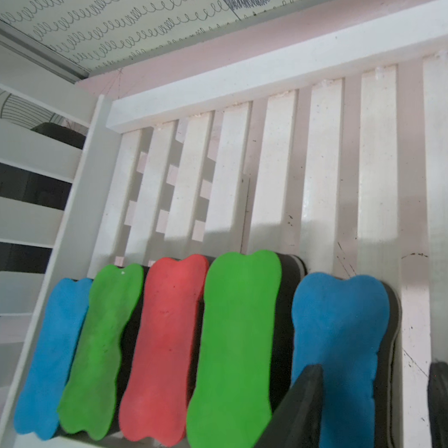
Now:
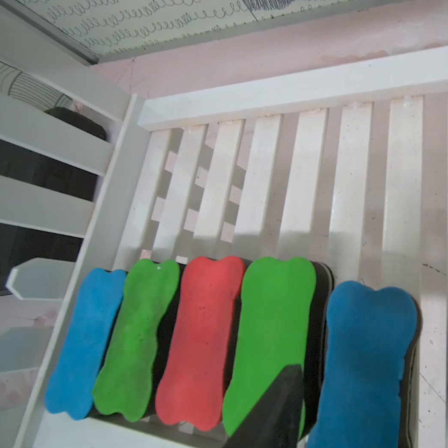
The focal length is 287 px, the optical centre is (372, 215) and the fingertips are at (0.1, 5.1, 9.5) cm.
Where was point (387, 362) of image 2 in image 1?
[358, 359]
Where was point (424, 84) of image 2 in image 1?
[395, 50]
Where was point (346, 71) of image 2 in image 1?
[312, 46]
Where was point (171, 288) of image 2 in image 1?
[135, 293]
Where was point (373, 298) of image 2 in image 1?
[342, 289]
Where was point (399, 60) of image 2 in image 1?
[367, 27]
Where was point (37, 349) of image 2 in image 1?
[8, 366]
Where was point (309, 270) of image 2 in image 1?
[274, 263]
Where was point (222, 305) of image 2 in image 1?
[185, 308]
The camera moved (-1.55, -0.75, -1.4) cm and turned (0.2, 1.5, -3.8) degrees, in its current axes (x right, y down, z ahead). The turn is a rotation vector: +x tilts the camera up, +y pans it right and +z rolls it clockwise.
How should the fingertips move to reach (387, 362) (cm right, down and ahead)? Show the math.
Same point in image 1: (358, 359)
Lens distortion: small
Corrected for the turn = (358, 359) rotated by (-0.2, -1.5, 3.8) degrees = (341, 359)
Disparity in x = 341 − 387 = -46 px
Pixels from centre = 341 − 372 = -31 px
Depth = (focal length × move right − pixels from centre × move ahead) / disparity = (287 × (-1.55) − (-31) × (-1.4)) / (-46) = (-444.85 − 43.4) / (-46) = -488.25 / (-46) = 10.6 cm
Right of the camera ≈ 0.6 cm
Down from the camera ≈ 5.1 cm
From the fingertips = (right, down, depth) − fingertips = (0.6, 5.1, 10.6) − (0.1, 5.1, 9.5) = (0.5, 0.0, 1.1) cm
Between the fingers? maybe
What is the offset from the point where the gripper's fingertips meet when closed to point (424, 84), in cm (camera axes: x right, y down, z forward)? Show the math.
Same point in image 1: (395, 50)
Lens distortion: small
Corrected for the turn = (395, 50) rotated by (-0.2, -1.5, 3.8) degrees = (398, 53)
Disparity in y = 53 − 84 = -31 px
Pixels from centre = 53 − 215 = -162 px
Depth = (focal length × move down − pixels from centre × move ahead) / disparity = (287 × (-0.75) − (-162) × (-1.4)) / (-31) = (-215.25 − 226.8) / (-31) = -442.05 / (-31) = 14.3 cm
Right of the camera ≈ 2.6 cm
Down from the camera ≈ -6.1 cm
From the fingertips = (right, down, depth) − fingertips = (2.6, -6.1, 14.3) − (0.1, 5.1, 9.5) = (2.5, -11.2, 4.8) cm
Between the fingers? no
